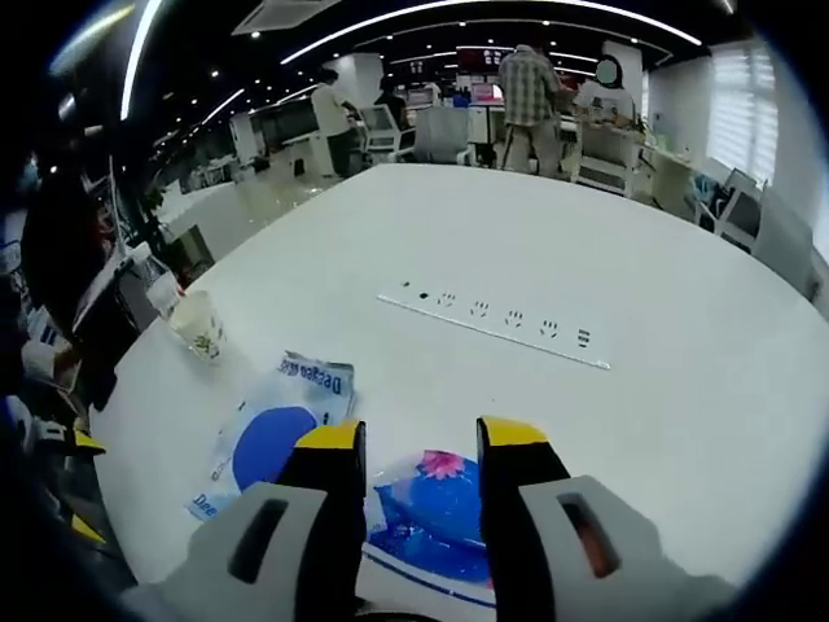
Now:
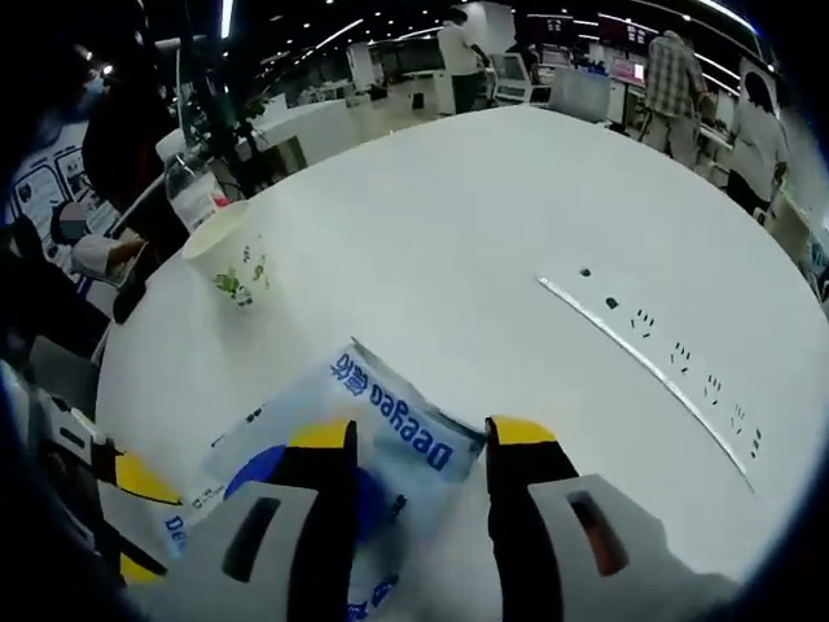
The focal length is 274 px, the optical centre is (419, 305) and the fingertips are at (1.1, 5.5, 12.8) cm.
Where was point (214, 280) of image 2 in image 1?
[195, 341]
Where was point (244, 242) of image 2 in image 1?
[210, 314]
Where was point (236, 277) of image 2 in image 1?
[209, 337]
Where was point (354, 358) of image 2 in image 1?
[288, 360]
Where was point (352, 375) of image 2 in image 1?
[290, 367]
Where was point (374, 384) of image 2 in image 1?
[297, 367]
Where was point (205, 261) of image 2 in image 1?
[190, 328]
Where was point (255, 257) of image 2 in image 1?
[218, 323]
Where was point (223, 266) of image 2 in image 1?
[201, 330]
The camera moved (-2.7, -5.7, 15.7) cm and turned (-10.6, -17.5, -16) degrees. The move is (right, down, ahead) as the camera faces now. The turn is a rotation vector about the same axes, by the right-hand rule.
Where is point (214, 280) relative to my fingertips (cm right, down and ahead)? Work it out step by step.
Same point in image 1: (195, 341)
Lens distortion: too large to triangulate
Depth ≈ 16.9 cm
Right of the camera ≈ -16.0 cm
Down from the camera ≈ -1.9 cm
From the fingertips = (right, down, depth) − fingertips = (-16.0, -1.9, 16.9) − (1.1, 5.5, 12.8) = (-17.1, -7.4, 4.1) cm
Between the fingers? no
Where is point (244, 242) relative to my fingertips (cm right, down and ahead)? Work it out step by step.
Same point in image 1: (210, 314)
Lens distortion: too large to triangulate
Depth ≈ 17.0 cm
Right of the camera ≈ -13.1 cm
Down from the camera ≈ -4.7 cm
From the fingertips = (right, down, depth) − fingertips = (-13.1, -4.7, 17.0) − (1.1, 5.5, 12.8) = (-14.2, -10.2, 4.2) cm
Between the fingers? no
